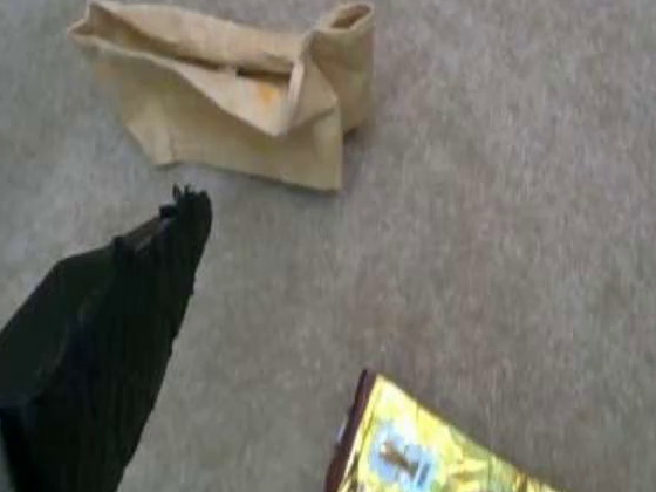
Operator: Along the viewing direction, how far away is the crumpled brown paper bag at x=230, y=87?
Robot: 318mm
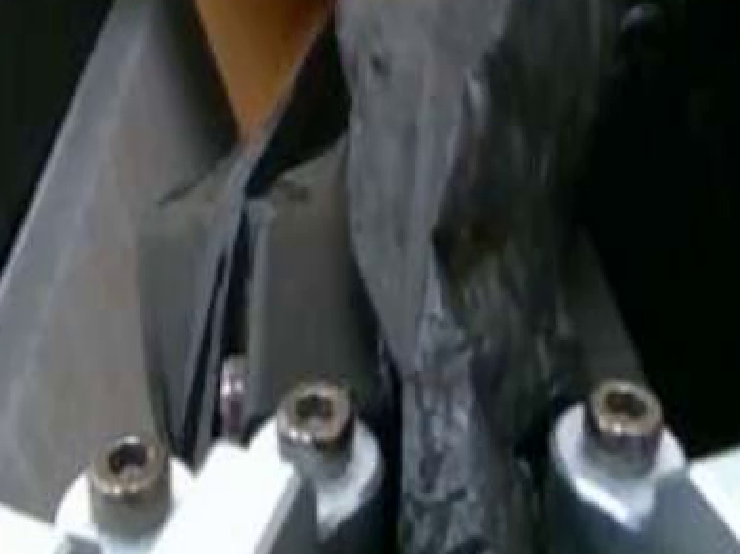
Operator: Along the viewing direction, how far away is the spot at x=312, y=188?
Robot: 133mm
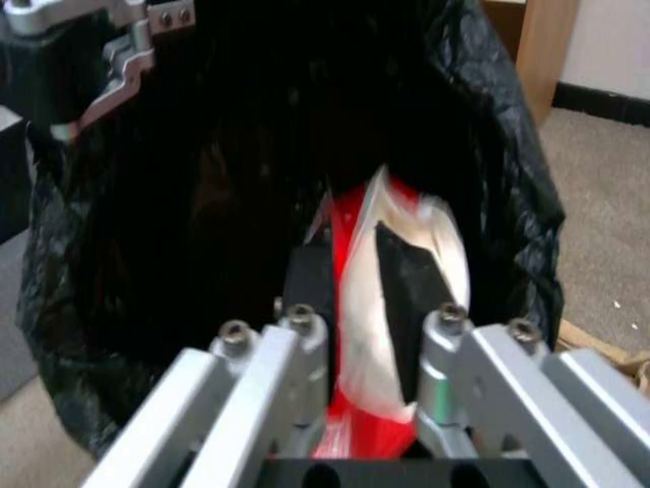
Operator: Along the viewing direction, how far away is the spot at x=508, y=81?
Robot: 174mm
